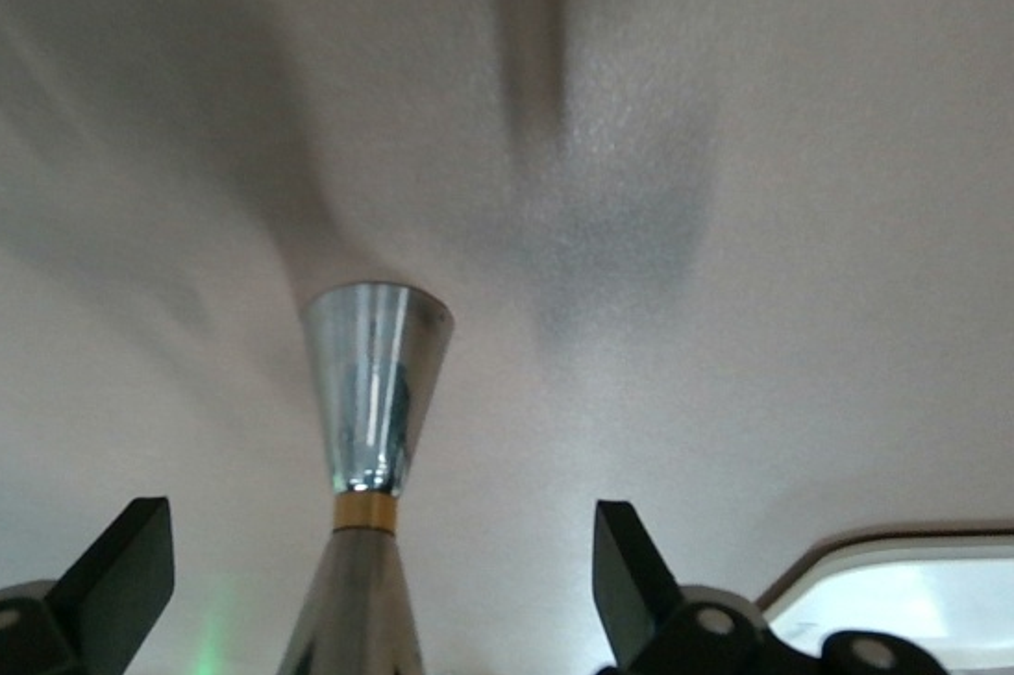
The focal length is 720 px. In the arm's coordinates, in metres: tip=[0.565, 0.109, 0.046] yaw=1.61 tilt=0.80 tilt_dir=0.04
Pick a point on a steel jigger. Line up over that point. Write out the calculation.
Steel jigger: pixel (370, 407)
Spot straight below the gripper: (388, 344)
Gap right in the picture ~ -0.003 m
Gap up in the picture ~ 0.015 m (as if seen from straight overhead; perspective puts the point's pixel below the landing spot)
Picture right, in the arm's axes = (cos(yaw), sin(yaw)) = (cos(1.61), sin(1.61)) = (-0.039, 0.999)
Picture up, in the arm's axes = (-sin(yaw), cos(yaw)) = (-0.999, -0.039)
Move = gap right * picture right + gap up * picture up = -0.003 * (-0.039, 0.999) + 0.015 * (-0.999, -0.039) = (-0.015, -0.004) m
New position = tip + move = (0.565, 0.109) + (-0.015, -0.004) = (0.550, 0.105) m
Distance to move = sqrt((-0.015)**2 + (-0.004)**2) = 0.016 m
Lined up to begin with (within 0.02 m)? 0.016 < 0.02, so yes
